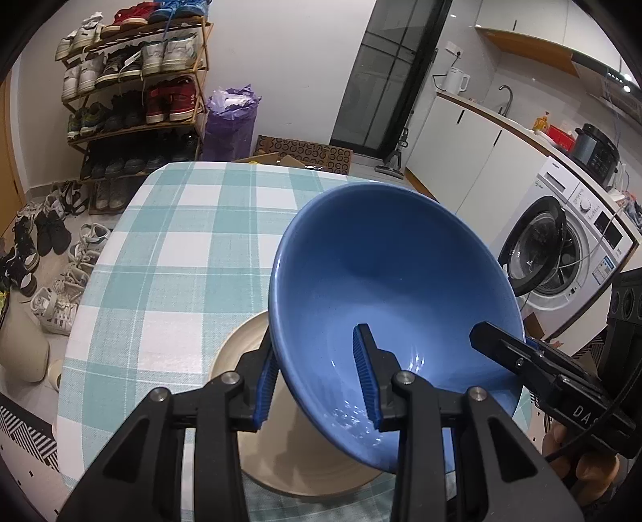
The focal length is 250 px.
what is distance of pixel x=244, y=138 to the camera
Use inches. 33.5 in.
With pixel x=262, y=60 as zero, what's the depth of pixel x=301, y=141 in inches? 12.5 in.
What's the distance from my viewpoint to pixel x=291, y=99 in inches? 37.3 in.
